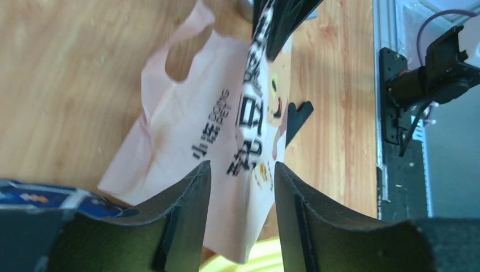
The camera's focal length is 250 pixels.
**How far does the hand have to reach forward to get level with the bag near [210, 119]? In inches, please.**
2.3 in

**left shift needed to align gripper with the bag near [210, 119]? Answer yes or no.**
yes

